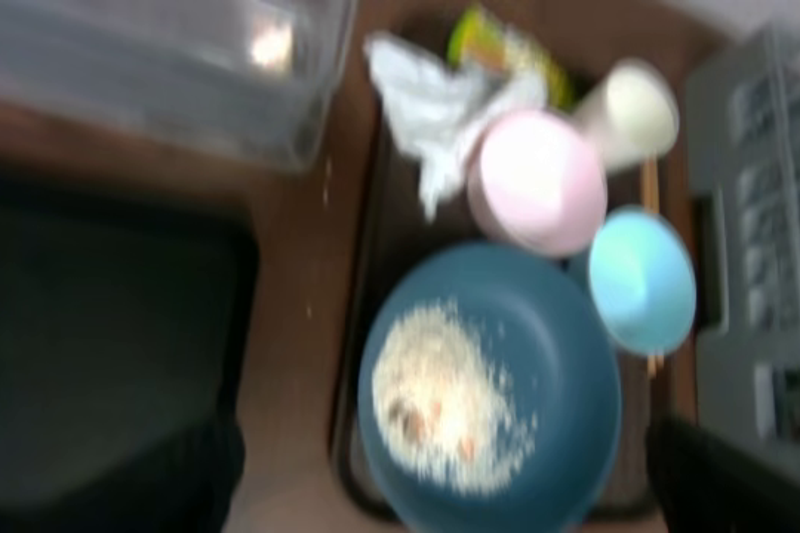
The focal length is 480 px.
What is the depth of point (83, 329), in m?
0.28
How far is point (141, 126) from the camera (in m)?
0.32
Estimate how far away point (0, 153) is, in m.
0.28
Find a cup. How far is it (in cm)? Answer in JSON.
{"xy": [625, 117], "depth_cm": 41.5}
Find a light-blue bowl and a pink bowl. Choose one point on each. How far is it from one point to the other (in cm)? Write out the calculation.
Light-blue bowl: pixel (642, 282), depth ≈ 45.4 cm
Pink bowl: pixel (537, 191), depth ≈ 43.3 cm
Difference in the image plane ≈ 13.2 cm
Depth difference = 45.4 - 43.3 = 2.1 cm
Distance = sqrt(difference in the image plane^2 + depth difference^2) = sqrt(13.2^2 + 2.1^2) = 13.4 cm
